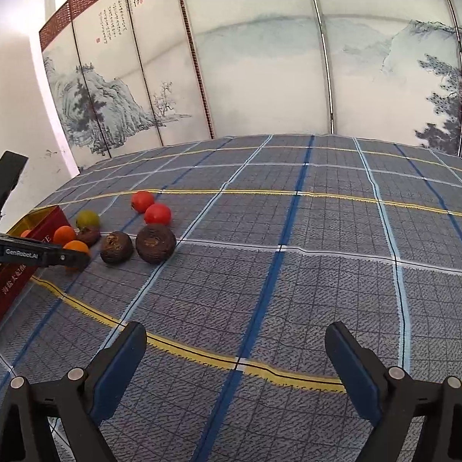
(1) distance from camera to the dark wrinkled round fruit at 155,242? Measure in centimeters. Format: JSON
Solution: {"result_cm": 21.2}
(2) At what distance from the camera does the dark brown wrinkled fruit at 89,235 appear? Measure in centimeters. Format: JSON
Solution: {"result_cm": 26.9}
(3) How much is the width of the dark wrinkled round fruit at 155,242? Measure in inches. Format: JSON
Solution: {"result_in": 1.5}
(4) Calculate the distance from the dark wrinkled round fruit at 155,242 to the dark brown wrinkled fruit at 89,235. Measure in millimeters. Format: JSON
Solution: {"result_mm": 134}
